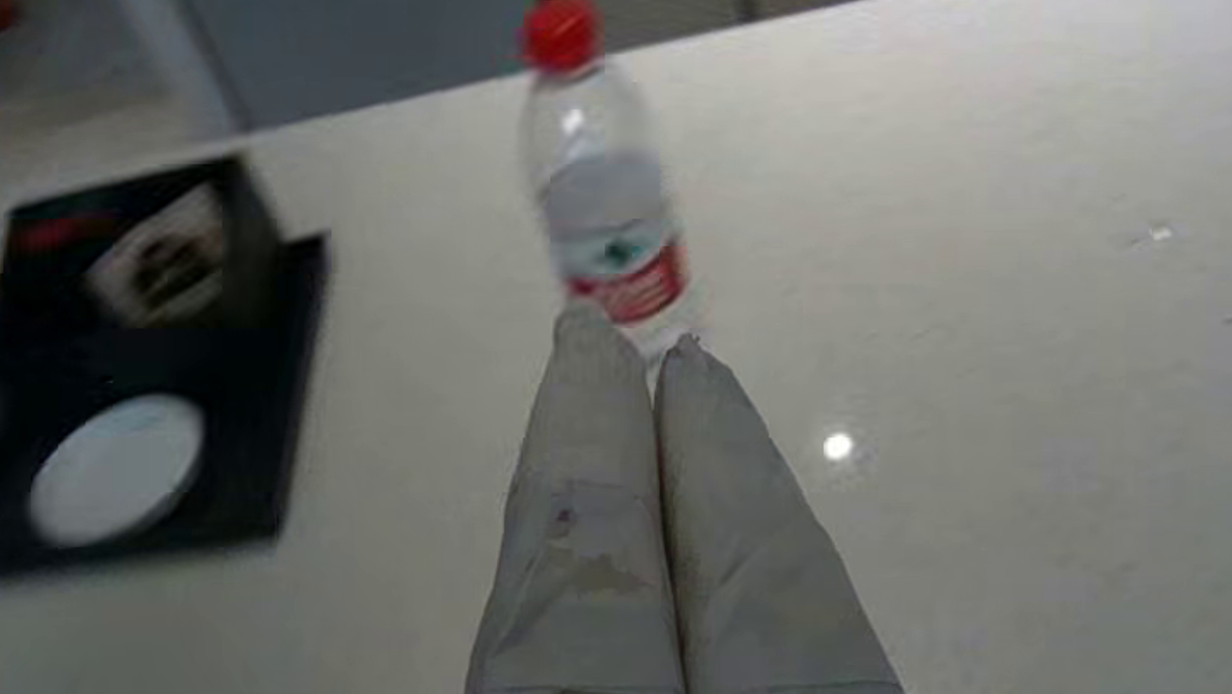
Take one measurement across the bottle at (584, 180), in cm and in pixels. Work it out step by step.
Physical span ≈ 6.1 cm
Edges: (532, 196), (658, 158)
Apparent span = √((658 − 532)² + (196 − 158)²) = 132 px
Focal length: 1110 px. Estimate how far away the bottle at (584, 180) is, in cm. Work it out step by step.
Distance = focal length × physical span / apparent span = 1110 × 6.1 / 132 = 51.3 cm
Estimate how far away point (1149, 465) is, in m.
0.503
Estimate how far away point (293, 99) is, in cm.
207.1
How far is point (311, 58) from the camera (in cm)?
201.4
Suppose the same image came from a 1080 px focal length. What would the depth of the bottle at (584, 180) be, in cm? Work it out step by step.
Distance = focal length × physical span / apparent span = 1080 × 6.1 / 132 = 49.9 cm
